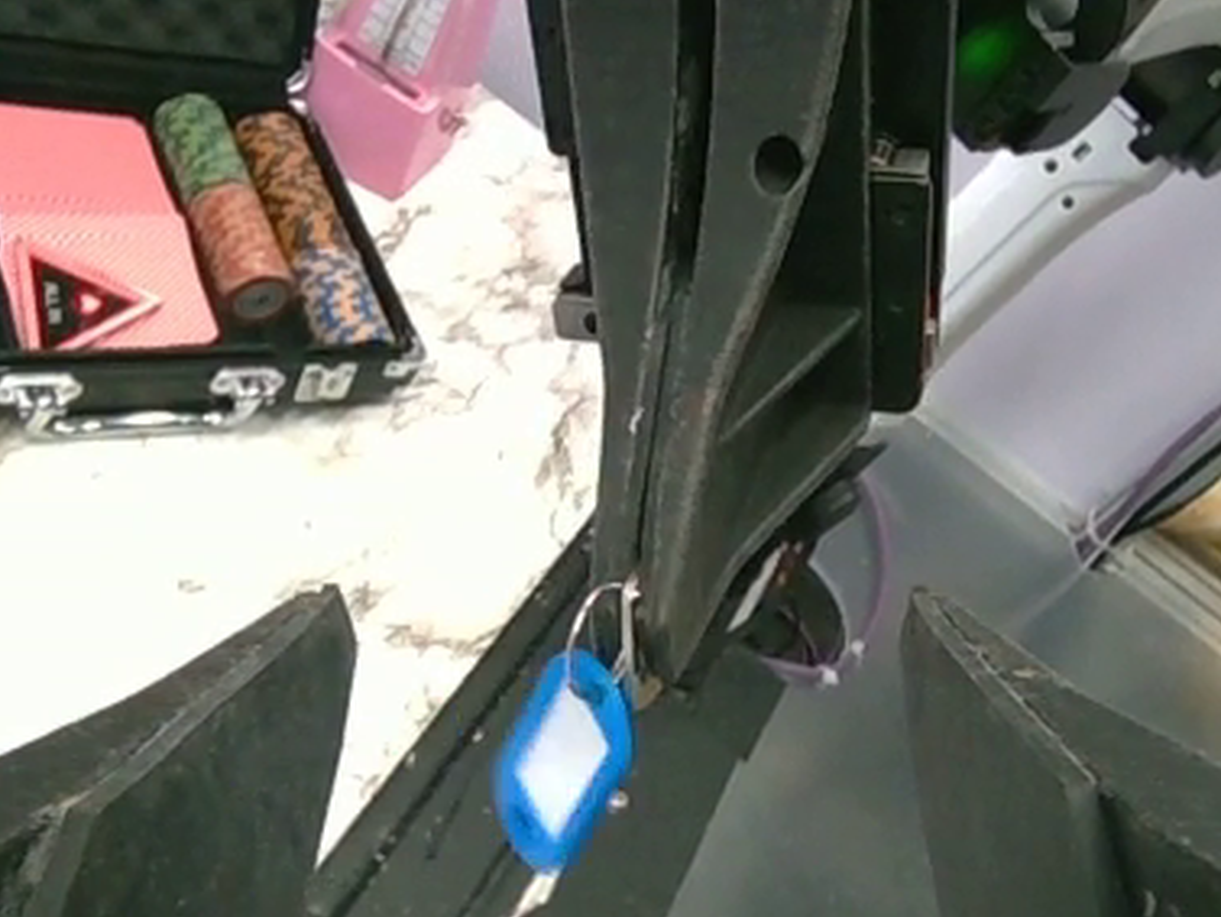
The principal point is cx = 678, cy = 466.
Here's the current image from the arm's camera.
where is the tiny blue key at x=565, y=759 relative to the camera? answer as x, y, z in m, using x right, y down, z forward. (-0.017, 0.045, 0.193)
